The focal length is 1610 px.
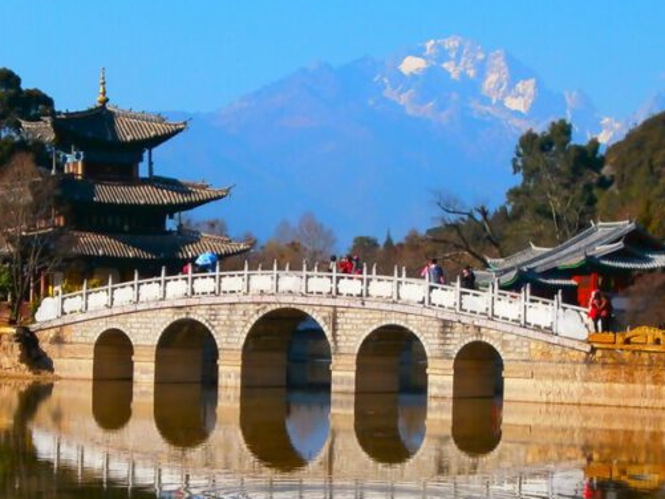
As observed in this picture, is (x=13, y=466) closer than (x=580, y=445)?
Yes

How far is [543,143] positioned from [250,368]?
33.9m

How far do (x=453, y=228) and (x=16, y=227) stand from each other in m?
21.1

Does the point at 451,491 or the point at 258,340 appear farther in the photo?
the point at 258,340

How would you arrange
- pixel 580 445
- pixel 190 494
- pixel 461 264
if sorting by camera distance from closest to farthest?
pixel 190 494
pixel 580 445
pixel 461 264

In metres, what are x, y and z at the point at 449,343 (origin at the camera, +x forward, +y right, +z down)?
(33.75, 2.45, 1.97)

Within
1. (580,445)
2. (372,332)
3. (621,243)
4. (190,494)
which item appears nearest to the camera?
(190,494)

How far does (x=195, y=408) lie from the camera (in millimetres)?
34205

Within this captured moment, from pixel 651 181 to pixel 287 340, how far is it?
2979 centimetres

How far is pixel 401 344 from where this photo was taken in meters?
37.4

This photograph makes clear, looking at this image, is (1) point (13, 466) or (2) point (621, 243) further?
(2) point (621, 243)

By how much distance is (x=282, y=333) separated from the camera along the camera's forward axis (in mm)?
38775

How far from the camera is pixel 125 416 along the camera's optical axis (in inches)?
1231

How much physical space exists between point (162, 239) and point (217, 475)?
28.7 metres

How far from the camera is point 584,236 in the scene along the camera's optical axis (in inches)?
1818

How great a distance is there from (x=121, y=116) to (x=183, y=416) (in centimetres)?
2163

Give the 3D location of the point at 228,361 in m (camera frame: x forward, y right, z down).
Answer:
(37.25, -2.41, 2.61)

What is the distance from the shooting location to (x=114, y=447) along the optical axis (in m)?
24.7

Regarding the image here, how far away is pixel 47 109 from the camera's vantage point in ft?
188

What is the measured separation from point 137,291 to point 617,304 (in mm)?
12545

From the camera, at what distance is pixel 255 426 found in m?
29.9

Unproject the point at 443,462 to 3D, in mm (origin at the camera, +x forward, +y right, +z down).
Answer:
(23874, 1663, 3176)

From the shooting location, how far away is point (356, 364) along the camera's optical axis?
117ft
